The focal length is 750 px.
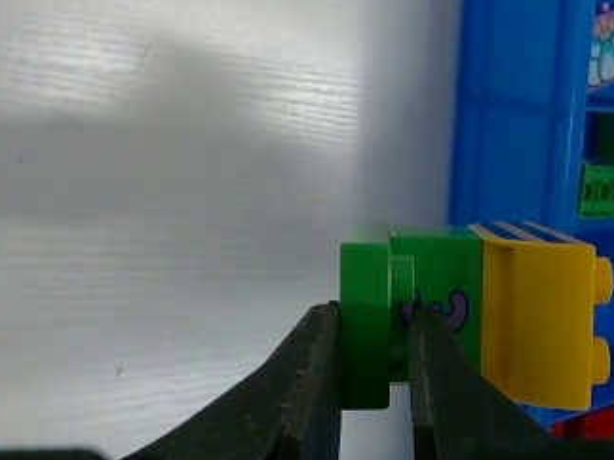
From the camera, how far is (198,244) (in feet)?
1.079

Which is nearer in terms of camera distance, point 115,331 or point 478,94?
point 115,331

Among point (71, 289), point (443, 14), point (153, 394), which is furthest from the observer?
point (443, 14)

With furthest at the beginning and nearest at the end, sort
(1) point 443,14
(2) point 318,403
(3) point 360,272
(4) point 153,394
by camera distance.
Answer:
(1) point 443,14 → (4) point 153,394 → (3) point 360,272 → (2) point 318,403

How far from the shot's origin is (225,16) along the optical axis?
1.027 ft

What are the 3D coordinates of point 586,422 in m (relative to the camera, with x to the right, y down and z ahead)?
(0.179, 0.124, 0.458)

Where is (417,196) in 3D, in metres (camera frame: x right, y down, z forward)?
(0.057, -0.017, 0.382)

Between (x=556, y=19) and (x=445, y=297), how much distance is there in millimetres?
213

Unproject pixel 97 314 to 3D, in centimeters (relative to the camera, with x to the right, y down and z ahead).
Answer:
(-8.3, 3.4, 31.4)

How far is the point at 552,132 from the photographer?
32.1 centimetres

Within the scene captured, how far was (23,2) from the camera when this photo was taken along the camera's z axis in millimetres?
278

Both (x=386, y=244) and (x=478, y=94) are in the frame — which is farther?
(x=478, y=94)

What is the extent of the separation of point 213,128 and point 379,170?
88 mm

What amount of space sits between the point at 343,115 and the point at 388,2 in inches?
2.27

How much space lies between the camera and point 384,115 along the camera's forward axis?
0.361 metres

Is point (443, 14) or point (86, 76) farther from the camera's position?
point (443, 14)

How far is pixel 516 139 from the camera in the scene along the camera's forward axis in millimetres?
344

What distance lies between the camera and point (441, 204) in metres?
0.390

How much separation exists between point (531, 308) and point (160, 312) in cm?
21.5

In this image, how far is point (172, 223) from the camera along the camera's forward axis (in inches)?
12.65

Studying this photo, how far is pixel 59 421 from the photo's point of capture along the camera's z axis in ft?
1.039

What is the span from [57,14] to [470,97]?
0.634 feet

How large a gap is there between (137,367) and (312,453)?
0.810 ft
